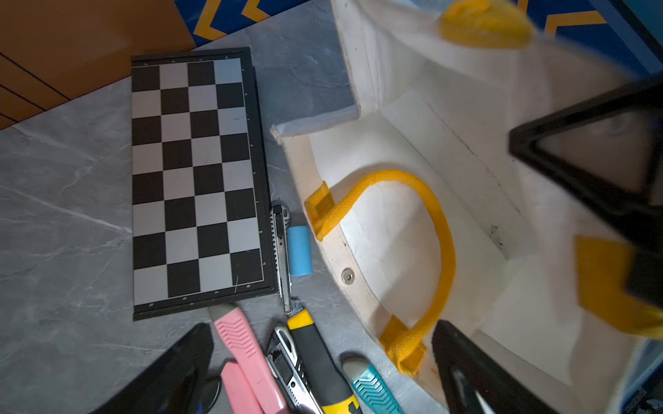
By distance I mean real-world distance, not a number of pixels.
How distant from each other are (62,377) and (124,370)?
66 mm

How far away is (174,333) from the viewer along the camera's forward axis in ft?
0.936

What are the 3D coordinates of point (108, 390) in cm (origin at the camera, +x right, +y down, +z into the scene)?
(-25.1, 20.4, 26.8)

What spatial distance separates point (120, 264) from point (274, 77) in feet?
1.060

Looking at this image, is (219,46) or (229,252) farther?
(219,46)

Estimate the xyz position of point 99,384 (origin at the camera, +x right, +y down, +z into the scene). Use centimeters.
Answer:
(-26.2, 19.8, 26.8)

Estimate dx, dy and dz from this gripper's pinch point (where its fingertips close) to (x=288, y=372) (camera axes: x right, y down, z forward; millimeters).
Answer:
(-43, 138, 179)

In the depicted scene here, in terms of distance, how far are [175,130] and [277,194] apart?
0.490 feet

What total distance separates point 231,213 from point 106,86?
0.883 feet

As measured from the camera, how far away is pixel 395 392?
29.8cm

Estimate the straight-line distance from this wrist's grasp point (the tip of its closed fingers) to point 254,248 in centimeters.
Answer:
20.1

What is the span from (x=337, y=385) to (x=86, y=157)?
0.431m

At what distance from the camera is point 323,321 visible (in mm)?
304

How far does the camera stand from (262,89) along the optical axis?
0.360m

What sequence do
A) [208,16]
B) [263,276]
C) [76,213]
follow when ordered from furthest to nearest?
1. [208,16]
2. [76,213]
3. [263,276]

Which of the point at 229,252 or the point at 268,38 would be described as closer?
the point at 229,252

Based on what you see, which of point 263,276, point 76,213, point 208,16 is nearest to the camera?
point 263,276

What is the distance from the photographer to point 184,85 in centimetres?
31.1

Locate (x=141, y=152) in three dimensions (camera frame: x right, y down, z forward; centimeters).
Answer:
(-22.9, -5.9, 28.8)

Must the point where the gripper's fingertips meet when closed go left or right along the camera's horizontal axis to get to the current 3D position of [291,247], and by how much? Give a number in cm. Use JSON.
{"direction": "left", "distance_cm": 4.4}

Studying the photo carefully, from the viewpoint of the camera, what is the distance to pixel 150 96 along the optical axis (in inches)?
11.93

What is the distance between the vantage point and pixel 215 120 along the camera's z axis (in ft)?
1.003

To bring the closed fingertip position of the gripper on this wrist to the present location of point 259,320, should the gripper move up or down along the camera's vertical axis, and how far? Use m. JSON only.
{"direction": "down", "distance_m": 0.090}

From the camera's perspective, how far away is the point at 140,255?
0.265 m

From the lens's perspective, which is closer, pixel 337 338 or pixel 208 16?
pixel 337 338

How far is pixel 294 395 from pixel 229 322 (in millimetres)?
111

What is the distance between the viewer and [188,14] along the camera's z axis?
1.105 feet
